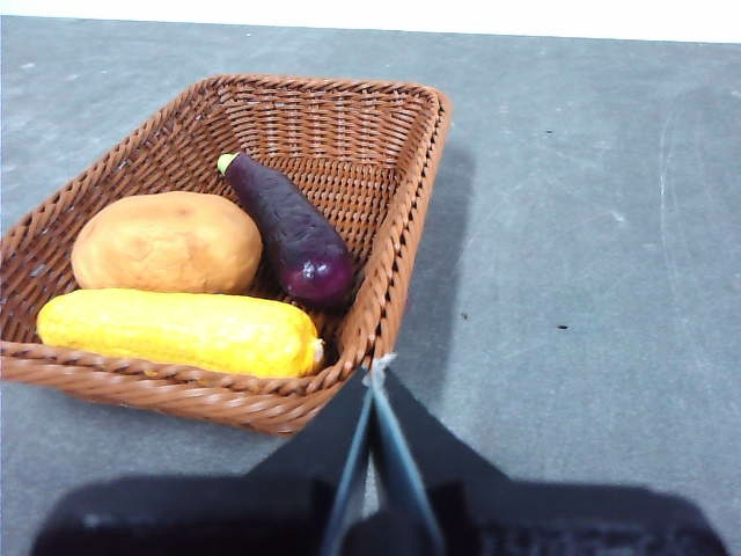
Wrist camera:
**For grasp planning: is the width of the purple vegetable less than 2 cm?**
no

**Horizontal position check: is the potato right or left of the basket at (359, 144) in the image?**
left

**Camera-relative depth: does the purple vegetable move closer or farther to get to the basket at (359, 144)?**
farther

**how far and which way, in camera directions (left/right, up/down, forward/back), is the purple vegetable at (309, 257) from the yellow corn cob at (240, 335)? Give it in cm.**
2.3 to the right / 3.3 up / 3.8 forward

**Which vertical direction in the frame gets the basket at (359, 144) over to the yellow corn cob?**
down

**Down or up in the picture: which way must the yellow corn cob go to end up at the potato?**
up

